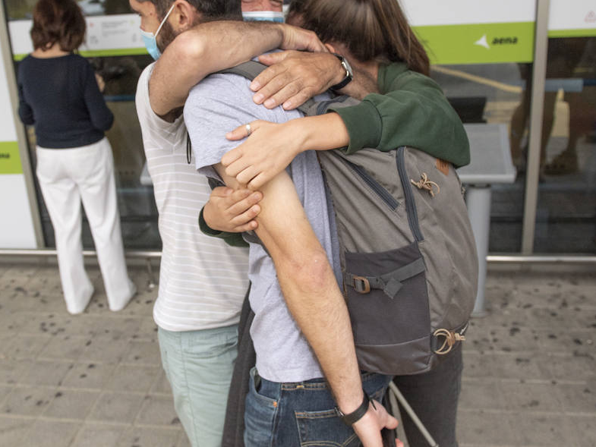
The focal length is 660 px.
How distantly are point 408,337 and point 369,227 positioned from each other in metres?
0.24

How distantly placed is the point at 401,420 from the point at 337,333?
1.16m

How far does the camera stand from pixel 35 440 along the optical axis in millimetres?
2999

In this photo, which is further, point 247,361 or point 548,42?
point 548,42

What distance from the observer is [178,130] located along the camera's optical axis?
1.59m

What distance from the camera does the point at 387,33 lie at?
170cm

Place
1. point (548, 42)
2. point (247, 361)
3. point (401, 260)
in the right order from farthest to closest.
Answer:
point (548, 42) > point (247, 361) > point (401, 260)

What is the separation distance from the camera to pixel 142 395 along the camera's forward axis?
3.32 m

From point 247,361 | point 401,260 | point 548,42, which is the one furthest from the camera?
point 548,42

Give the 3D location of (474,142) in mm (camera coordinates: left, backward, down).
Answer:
(-913, -3525, -427)

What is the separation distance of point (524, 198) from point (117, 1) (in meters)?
2.95

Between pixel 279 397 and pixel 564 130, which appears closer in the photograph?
pixel 279 397

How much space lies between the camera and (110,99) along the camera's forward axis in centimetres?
454

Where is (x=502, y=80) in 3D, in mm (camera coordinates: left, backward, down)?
(-1238, -4116, -878)

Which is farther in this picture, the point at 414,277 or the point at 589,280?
the point at 589,280

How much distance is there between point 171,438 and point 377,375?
177 cm

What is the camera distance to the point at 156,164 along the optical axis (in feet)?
5.45

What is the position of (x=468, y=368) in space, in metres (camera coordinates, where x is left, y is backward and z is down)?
(-0.86, -3.50, 0.73)

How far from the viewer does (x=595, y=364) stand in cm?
350

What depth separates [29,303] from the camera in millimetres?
4327

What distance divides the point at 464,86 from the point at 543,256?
3.81 ft

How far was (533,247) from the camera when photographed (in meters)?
4.57

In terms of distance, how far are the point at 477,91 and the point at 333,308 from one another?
3.15 meters
